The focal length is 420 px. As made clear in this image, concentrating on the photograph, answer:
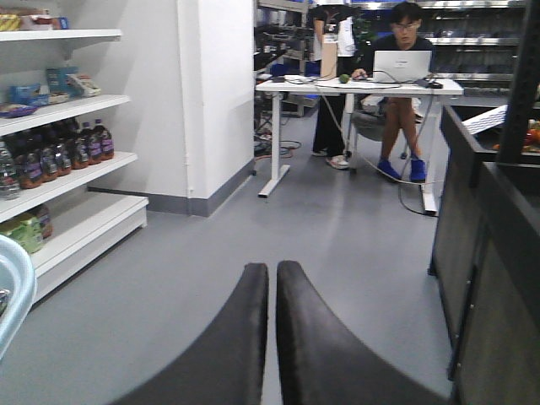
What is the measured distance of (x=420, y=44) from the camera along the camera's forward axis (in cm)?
291.7

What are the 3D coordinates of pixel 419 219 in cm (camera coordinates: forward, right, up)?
(247.7, 90.1, -18.3)

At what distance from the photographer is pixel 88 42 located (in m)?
2.310

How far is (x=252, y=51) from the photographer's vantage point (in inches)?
115.33

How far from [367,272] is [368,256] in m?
0.154

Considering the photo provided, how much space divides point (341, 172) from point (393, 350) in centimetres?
197.3

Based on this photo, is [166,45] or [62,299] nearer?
[62,299]

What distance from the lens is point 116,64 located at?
2.326 metres

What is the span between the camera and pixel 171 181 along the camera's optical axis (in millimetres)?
2508

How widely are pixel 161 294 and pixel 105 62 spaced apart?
136.1 centimetres

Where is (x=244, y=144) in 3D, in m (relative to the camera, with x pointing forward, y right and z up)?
(2.998, -0.168, 0.319)

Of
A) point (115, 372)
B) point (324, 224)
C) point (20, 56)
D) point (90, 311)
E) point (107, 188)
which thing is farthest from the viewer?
point (107, 188)

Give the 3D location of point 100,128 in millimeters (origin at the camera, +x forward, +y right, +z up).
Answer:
(2077, -824, 298)

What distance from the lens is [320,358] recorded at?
72 millimetres

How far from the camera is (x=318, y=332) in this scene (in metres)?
0.081

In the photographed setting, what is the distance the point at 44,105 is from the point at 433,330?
6.225ft

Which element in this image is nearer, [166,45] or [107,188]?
[166,45]

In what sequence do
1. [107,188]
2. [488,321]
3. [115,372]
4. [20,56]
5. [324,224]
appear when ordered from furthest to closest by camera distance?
1. [107,188]
2. [324,224]
3. [20,56]
4. [115,372]
5. [488,321]

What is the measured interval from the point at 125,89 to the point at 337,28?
147.9cm

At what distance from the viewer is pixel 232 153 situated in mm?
2803

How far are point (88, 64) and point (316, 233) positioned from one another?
1590mm

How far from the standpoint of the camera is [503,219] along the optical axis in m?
0.811
